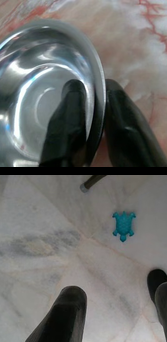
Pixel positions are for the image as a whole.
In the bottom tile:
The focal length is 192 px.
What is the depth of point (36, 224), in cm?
65.1
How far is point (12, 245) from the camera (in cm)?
67.5
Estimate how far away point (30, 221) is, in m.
0.65
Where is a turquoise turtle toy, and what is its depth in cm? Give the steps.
Pixel: (123, 224)
Edges: (124, 211), (124, 240)
Size in the image = 240 - 211 = 29 px
True size ≈ 8.9 cm
Distance = focal length * true size / size in the image = 192 * 8.9 / 29 = 58.9 cm
